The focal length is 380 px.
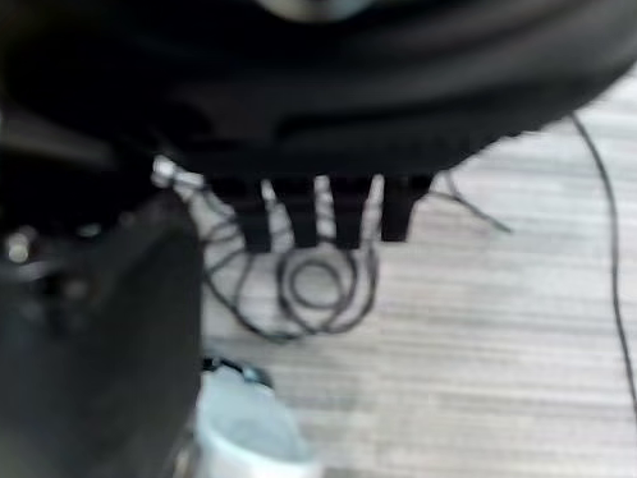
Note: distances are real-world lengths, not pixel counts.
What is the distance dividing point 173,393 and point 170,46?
0.074 metres

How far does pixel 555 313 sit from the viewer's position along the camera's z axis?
508 millimetres

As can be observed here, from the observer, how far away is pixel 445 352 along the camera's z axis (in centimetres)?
50.3

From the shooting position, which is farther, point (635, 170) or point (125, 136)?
point (635, 170)

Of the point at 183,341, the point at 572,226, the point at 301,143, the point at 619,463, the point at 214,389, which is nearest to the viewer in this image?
the point at 301,143

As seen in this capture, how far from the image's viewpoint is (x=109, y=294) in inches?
2.72

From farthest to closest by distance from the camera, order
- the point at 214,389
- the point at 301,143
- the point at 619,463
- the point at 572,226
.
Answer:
the point at 572,226, the point at 619,463, the point at 214,389, the point at 301,143

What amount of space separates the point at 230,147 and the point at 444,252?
0.517 metres

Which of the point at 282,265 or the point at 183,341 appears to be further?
the point at 282,265

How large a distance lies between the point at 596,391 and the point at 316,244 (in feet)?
1.786

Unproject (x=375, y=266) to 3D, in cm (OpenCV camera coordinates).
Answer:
(8.3, 3.9, 53.7)

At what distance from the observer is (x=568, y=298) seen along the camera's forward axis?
513 mm

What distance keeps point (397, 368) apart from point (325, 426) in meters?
0.119

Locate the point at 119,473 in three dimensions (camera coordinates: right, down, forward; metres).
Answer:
(-0.042, 0.050, 0.084)

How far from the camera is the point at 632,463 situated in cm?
44.9

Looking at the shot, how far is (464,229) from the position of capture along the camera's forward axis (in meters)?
0.548

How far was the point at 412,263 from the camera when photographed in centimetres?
53.7

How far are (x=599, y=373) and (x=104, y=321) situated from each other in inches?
24.02

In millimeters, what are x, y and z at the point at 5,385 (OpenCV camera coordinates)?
(-51, 24, 66)

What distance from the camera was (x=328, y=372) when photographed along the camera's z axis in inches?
19.89

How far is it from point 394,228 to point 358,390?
0.424m

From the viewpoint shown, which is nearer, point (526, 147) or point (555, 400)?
point (555, 400)

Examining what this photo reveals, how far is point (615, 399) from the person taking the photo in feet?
1.550
